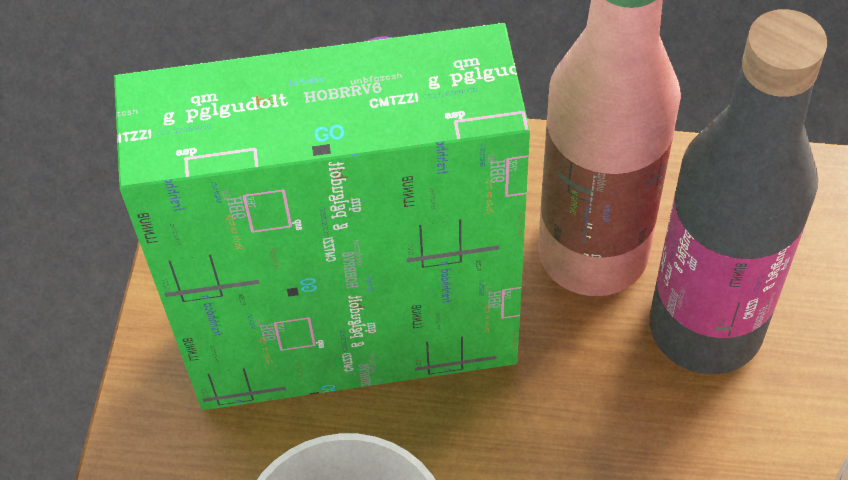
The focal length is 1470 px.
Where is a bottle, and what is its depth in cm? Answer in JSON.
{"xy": [741, 204], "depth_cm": 62.5}
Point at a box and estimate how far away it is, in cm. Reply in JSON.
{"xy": [332, 211], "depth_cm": 61.0}
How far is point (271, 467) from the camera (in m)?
0.640
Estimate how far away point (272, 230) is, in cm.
61.5
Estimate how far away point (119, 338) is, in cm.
77.1
